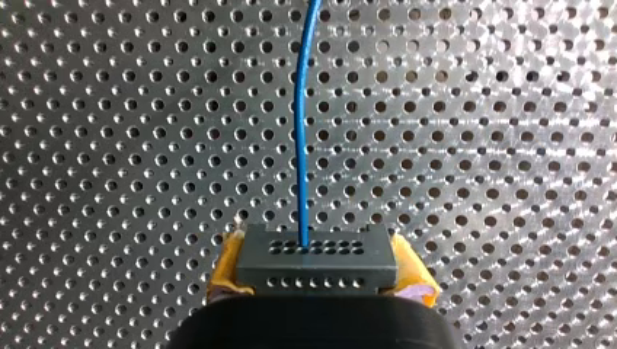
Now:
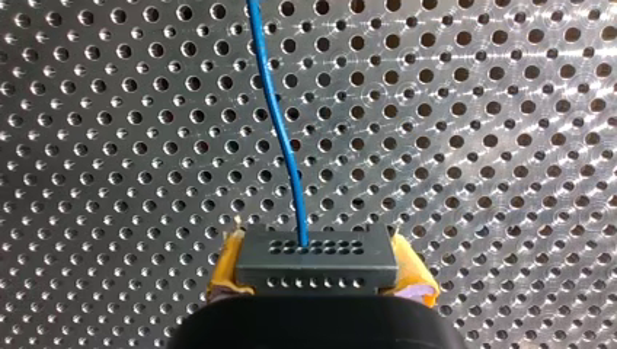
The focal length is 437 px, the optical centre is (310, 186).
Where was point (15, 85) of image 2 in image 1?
[69, 207]
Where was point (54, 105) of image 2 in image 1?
[99, 224]
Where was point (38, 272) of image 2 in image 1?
out of view
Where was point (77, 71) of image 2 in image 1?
[122, 199]
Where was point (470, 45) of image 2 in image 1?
[440, 198]
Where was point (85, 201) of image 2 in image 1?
[114, 303]
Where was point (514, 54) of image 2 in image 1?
[475, 205]
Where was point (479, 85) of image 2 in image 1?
[447, 228]
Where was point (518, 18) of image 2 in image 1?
[478, 179]
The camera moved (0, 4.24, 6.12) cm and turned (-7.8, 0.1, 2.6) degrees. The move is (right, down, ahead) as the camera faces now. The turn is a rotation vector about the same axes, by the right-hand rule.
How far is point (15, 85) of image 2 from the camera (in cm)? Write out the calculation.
In image 1: (69, 207)
Lens distortion: small
Without the rotation = (69, 207) rotated by (7.8, -0.1, -2.6) degrees = (68, 158)
Disparity in y = 158 - 85 = 73 px
Pixels from centre = 158 - 186 = -28 px
Depth = (focal length * move down - pixels from centre * move ahead) / disparity = (437 * 4.24 - (-28) * 6.12) / 73 = (1852.88 - (-171.36)) / 73 = 2024.24 / 73 = 27.7 cm
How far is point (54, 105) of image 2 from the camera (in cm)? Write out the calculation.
In image 1: (99, 224)
Lens distortion: small
Without the rotation = (99, 224) rotated by (7.8, -0.1, -2.6) degrees = (99, 174)
Disparity in y = 174 - 105 = 69 px
Pixels from centre = 174 - 186 = -12 px
Depth = (focal length * move down - pixels from centre * move ahead) / disparity = (437 * 4.24 - (-12) * 6.12) / 69 = (1852.88 - (-73.44)) / 69 = 1926.32 / 69 = 27.9 cm
